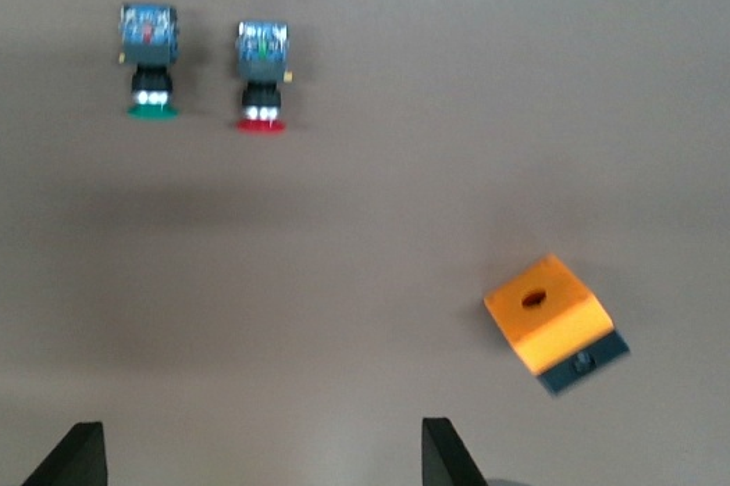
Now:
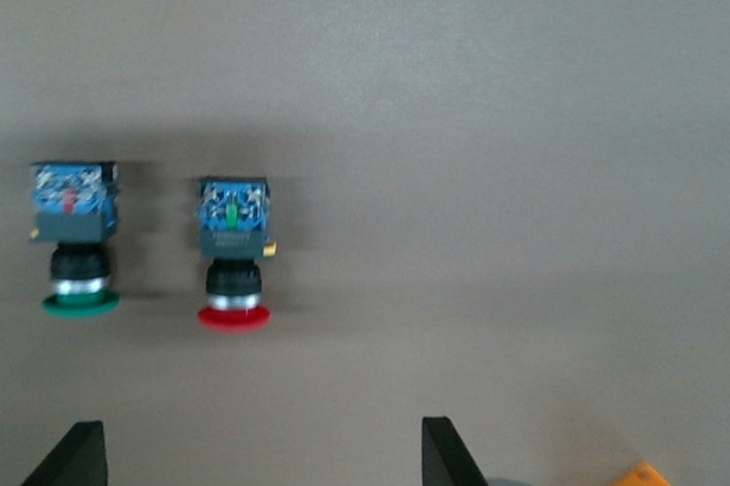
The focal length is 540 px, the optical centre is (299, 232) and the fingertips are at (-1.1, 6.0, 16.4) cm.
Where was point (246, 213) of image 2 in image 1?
[272, 48]
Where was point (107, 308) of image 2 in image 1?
[170, 116]
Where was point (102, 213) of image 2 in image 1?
[170, 44]
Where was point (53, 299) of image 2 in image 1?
[134, 107]
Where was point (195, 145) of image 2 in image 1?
out of view
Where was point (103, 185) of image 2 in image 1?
[171, 23]
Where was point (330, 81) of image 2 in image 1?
out of view
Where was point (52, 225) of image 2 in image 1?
[134, 52]
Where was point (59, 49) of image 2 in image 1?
out of view
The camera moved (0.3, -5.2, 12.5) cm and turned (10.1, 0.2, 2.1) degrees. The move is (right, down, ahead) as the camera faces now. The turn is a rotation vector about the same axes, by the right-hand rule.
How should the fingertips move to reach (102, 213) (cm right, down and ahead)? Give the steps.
In image 1: (170, 44)
Lens distortion: small
Corrected for the turn = (170, 44) rotated by (-10.1, -0.2, -2.1) degrees = (169, 150)
Parallax in x = 169 - 102 = 67 px
Pixels from centre = 169 - 299 = -130 px
Depth = (focal length * move right - pixels from centre * move ahead) / parallax = (540 * 0.3 - (-130) * 12.5) / 67 = (162 - (-1625)) / 67 = 1787 / 67 = 26.7 cm
Right of the camera = (x - centre x) * depth / focal length = (102 - 299) * 26.7 / 540 = -9.7 cm
Down from the camera = (y - centre y) * depth / focal length = (213 - 232) * 26.7 / 540 = -0.9 cm
From the fingertips = (right, down, depth) - fingertips = (-9.7, -0.9, 26.7) - (-1.1, 6.0, 16.4) = (-8.6, -6.9, 10.3) cm
Between the fingers? no
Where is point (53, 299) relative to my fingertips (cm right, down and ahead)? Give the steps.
In image 1: (134, 107)
Lens distortion: small
Corrected for the turn = (134, 107) rotated by (-10.1, -0.2, -2.1) degrees = (133, 210)
Parallax in y = 210 - 299 = -89 px
Pixels from centre = 210 - 232 = -22 px
Depth = (focal length * move down - pixels from centre * move ahead) / parallax = (540 * (-5.2) - (-22) * 12.5) / (-89) = (-2808 - (-275)) / (-89) = -2533 / (-89) = 28.5 cm
Right of the camera = (x - centre x) * depth / focal length = (53 - 299) * 28.5 / 540 = -13.0 cm
Down from the camera = (y - centre y) * depth / focal length = (299 - 232) * 28.5 / 540 = 3.5 cm
From the fingertips = (right, down, depth) - fingertips = (-13.0, 3.5, 28.5) - (-1.1, 6.0, 16.4) = (-11.9, -2.5, 12.1) cm
Between the fingers? no
